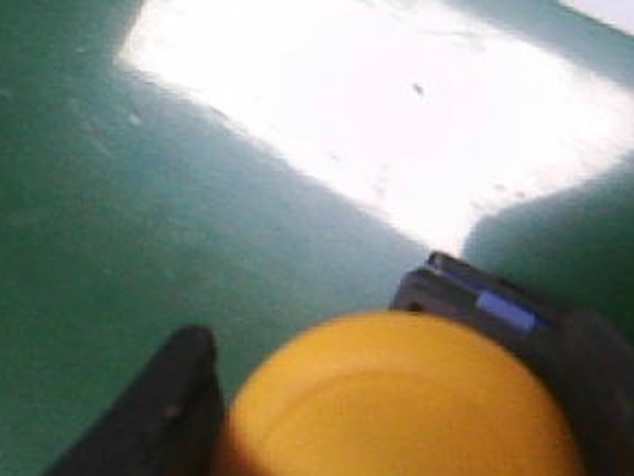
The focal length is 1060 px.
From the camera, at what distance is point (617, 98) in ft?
0.637

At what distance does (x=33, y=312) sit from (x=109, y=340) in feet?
0.057

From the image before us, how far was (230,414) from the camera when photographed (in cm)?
10.4

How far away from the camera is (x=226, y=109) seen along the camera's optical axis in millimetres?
214

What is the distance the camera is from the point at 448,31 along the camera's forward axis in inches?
7.97

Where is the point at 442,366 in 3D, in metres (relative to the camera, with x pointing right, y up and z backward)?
(0.011, -0.012, -0.097)

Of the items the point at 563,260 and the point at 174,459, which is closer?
the point at 174,459

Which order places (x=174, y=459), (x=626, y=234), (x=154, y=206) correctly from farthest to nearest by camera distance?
1. (x=154, y=206)
2. (x=626, y=234)
3. (x=174, y=459)

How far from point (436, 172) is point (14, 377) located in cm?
9.5

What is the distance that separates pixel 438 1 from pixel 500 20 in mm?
13

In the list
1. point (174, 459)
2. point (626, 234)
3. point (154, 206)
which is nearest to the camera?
point (174, 459)

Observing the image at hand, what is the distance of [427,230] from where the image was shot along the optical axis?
0.204 meters

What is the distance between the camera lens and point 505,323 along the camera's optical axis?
0.405 ft

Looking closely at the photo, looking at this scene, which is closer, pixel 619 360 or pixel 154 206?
pixel 619 360

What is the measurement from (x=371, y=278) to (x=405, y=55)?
0.144 ft

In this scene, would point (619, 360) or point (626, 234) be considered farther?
point (626, 234)

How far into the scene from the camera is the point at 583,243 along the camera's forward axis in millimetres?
196

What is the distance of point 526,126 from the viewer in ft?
0.651

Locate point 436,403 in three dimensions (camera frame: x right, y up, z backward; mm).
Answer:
(11, -14, -95)

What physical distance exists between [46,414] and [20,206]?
0.042 metres

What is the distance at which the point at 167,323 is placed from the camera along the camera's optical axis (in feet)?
0.709

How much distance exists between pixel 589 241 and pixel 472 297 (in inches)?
2.80

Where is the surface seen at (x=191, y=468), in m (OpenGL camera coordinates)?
(-0.011, -0.020, -0.099)
